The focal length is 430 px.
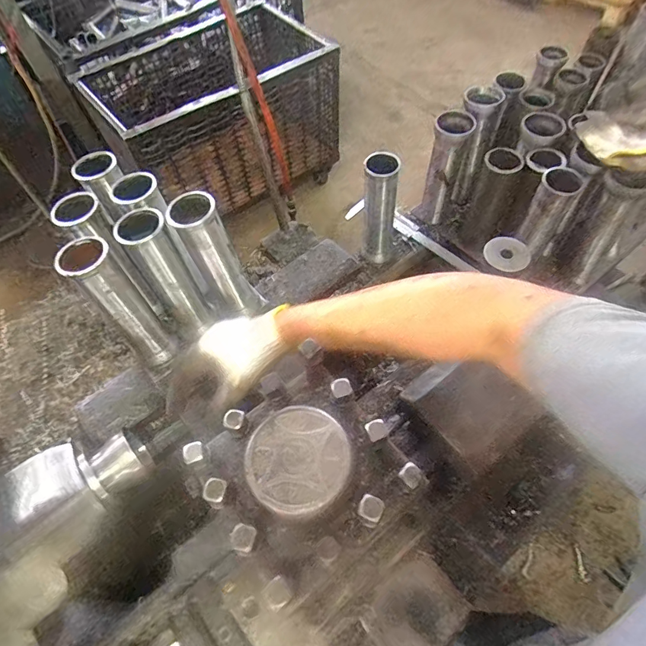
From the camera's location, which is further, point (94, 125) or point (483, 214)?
point (94, 125)

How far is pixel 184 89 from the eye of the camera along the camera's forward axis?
1800 mm

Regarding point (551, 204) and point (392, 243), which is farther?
point (392, 243)

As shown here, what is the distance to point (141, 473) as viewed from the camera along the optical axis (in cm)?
41.4

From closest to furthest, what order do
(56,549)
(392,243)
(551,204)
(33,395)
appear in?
(56,549), (551,204), (392,243), (33,395)

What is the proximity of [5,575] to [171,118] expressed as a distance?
1428 millimetres

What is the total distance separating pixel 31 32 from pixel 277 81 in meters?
0.916

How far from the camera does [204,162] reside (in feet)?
5.053

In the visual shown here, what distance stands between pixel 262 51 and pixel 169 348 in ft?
5.958

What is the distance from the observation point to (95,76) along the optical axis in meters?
1.606

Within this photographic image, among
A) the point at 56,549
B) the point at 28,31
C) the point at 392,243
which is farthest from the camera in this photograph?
the point at 28,31

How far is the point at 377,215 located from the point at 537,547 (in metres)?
1.132

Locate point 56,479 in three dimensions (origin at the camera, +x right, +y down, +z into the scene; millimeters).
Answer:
(-240, 141, 385)

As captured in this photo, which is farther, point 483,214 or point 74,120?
point 74,120

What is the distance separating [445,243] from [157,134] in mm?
1171

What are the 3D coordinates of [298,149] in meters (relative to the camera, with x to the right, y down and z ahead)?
(-0.101, -0.714, 1.756)

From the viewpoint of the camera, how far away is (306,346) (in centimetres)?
37.2

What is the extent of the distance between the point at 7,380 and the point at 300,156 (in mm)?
1308

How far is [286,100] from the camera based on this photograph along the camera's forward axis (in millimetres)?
1562

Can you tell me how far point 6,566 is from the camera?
0.369m

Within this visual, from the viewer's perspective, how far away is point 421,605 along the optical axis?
17.33 inches

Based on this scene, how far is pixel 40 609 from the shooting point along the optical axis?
359 mm

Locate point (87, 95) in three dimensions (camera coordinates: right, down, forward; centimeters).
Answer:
(-79.3, -76.5, 144.1)
